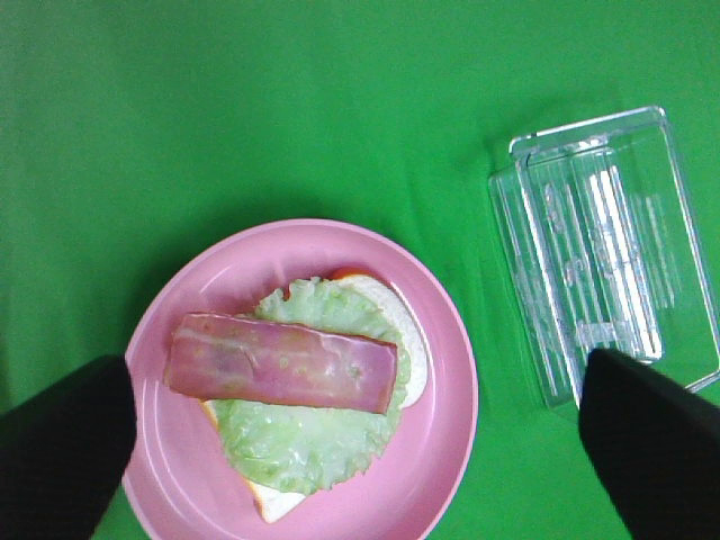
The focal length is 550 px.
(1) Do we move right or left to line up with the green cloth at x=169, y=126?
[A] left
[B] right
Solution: A
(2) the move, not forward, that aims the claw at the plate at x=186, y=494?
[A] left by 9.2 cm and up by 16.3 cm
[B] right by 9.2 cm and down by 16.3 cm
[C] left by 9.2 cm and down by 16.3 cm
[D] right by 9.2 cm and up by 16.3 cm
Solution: C
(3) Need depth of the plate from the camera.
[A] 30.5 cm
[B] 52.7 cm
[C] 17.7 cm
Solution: A
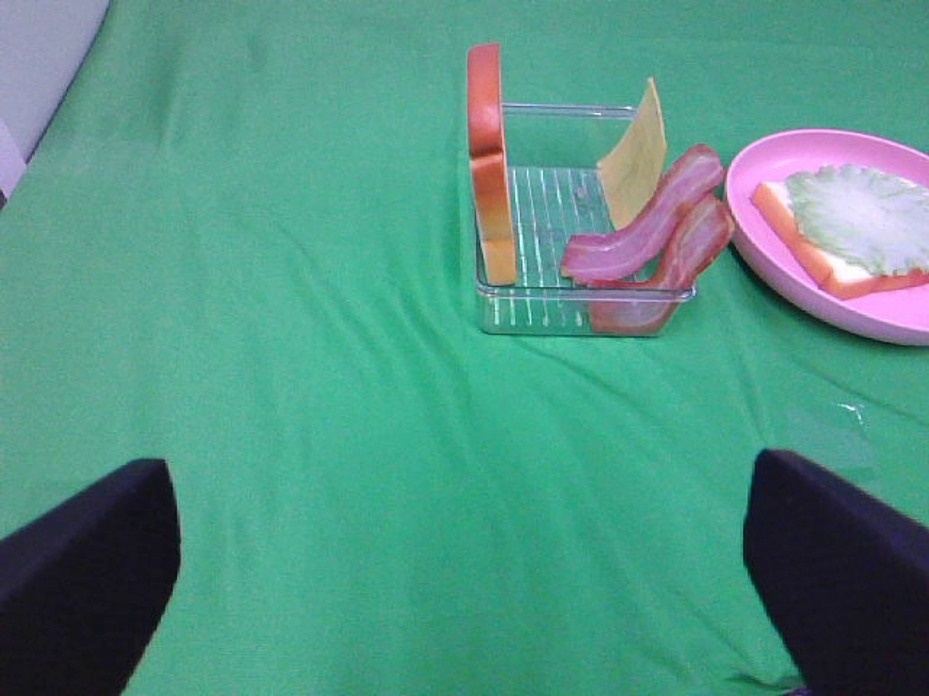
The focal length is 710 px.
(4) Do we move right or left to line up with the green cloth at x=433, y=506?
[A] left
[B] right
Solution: A
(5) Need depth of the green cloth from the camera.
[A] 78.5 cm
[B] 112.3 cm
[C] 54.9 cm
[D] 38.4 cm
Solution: D
